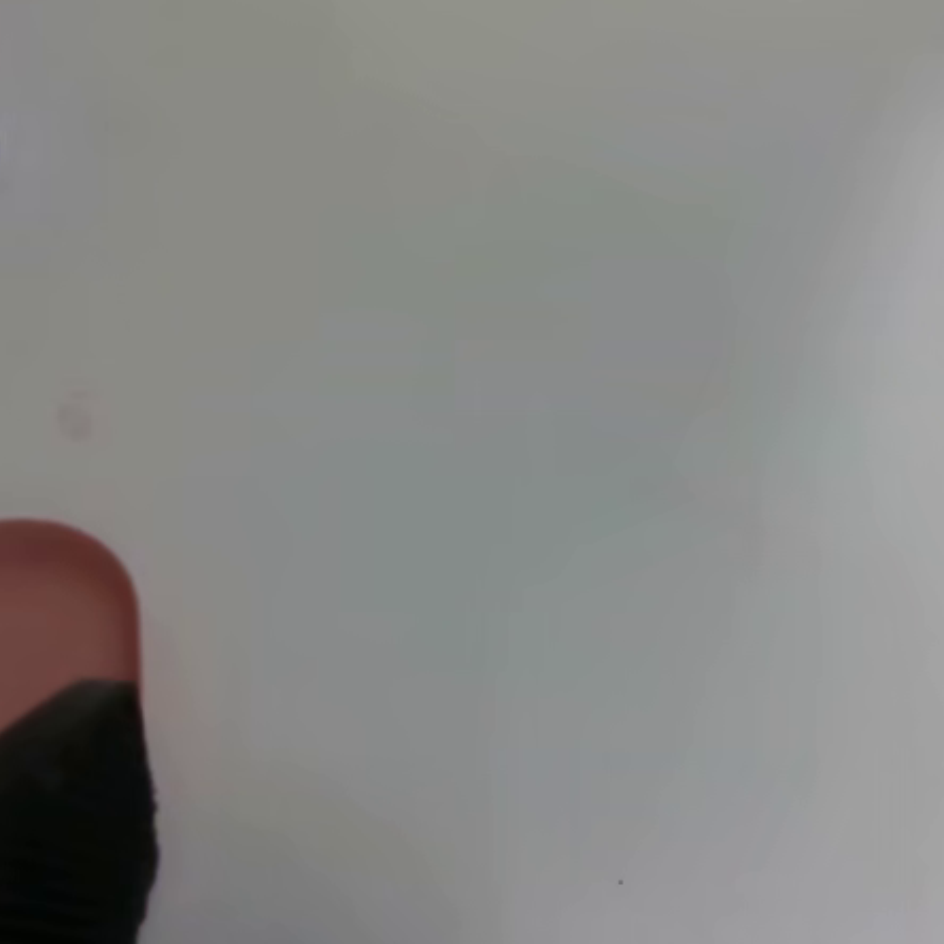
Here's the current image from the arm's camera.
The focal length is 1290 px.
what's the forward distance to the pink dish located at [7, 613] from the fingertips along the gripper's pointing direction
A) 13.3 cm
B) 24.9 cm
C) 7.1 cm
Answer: B
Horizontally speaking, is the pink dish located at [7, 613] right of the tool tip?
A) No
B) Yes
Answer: A
